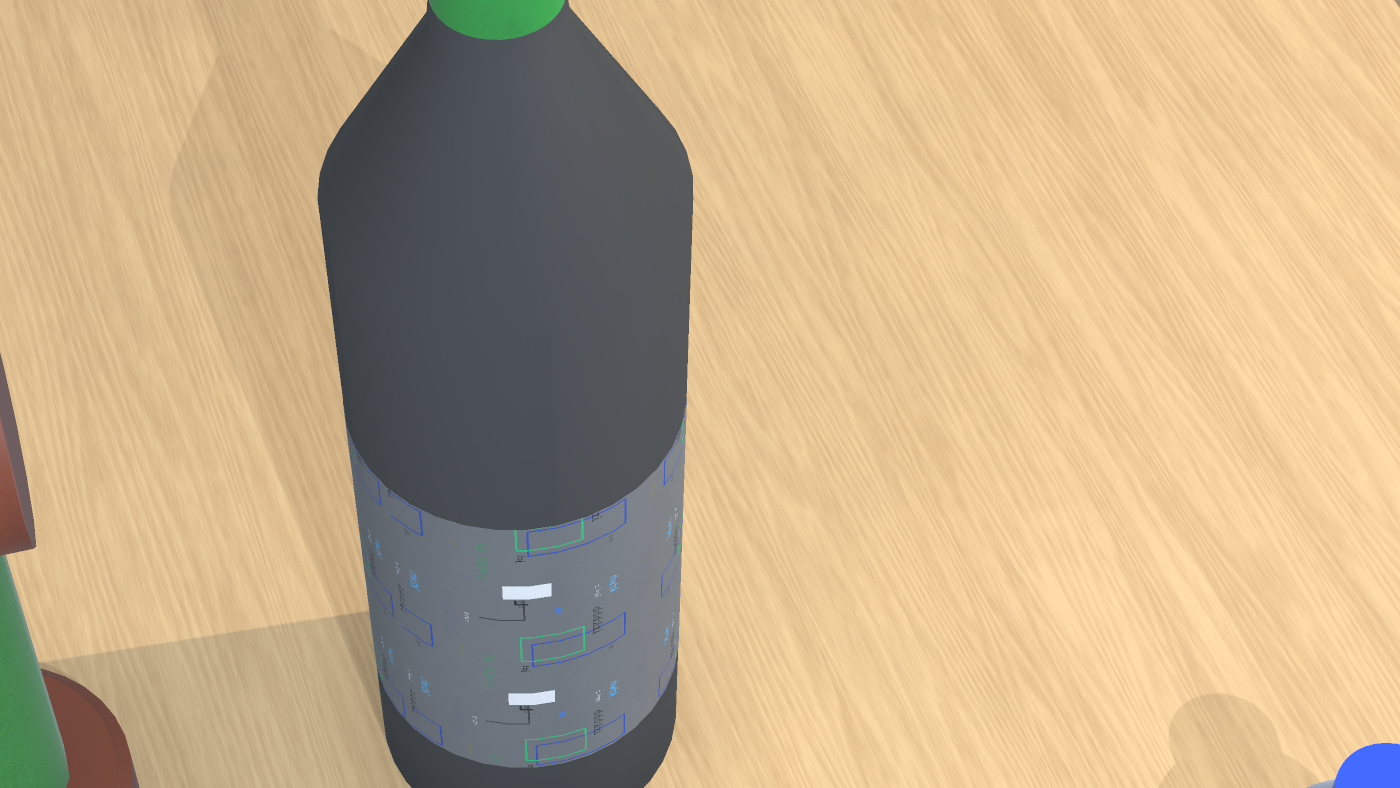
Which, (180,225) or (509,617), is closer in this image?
(509,617)

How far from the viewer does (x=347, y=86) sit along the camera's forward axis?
0.985m

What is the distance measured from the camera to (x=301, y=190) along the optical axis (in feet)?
3.130

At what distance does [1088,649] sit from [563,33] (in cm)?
32.9

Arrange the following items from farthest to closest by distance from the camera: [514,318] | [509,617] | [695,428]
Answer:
[695,428], [509,617], [514,318]

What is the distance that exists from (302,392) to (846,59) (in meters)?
0.242

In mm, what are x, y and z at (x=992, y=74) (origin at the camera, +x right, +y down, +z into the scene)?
(106, -116, 997)

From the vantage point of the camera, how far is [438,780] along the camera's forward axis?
0.789 meters

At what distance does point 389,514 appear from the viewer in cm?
69.5

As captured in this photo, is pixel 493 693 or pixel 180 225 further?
pixel 180 225

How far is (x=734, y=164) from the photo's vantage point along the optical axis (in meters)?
0.967

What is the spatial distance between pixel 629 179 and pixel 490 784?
229mm

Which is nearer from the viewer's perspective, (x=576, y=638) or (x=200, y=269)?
(x=576, y=638)

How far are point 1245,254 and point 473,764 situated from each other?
34.2cm

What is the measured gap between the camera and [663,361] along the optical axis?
660mm

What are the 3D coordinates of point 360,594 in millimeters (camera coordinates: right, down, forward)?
(-105, 62, 851)

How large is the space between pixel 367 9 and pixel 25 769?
37.0 cm

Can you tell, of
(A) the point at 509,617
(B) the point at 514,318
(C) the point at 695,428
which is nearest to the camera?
(B) the point at 514,318

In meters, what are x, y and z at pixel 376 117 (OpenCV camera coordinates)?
(-0.073, -0.062, 0.617)

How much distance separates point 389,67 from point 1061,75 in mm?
430

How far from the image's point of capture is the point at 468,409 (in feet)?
2.104

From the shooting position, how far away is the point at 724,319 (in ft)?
3.028

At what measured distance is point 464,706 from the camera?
74.8cm
